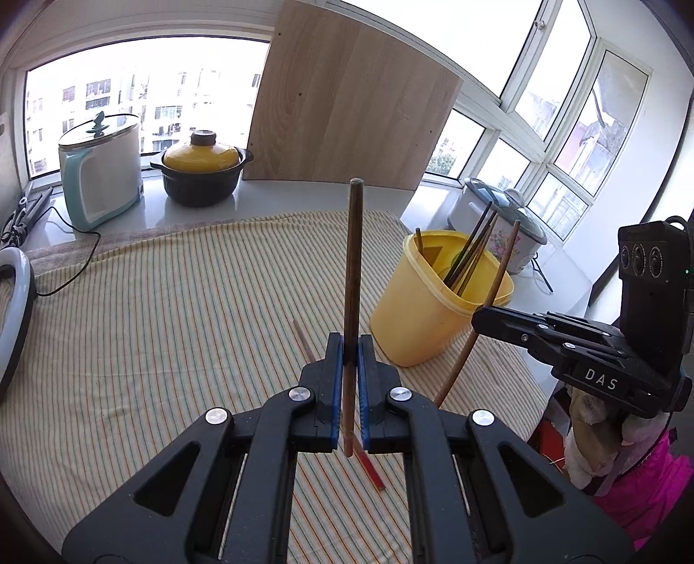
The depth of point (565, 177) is 119.2 cm.
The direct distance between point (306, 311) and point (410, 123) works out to 58.3 cm.
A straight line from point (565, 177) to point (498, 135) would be 79.5 cm long.
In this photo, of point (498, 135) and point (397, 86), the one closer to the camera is point (397, 86).
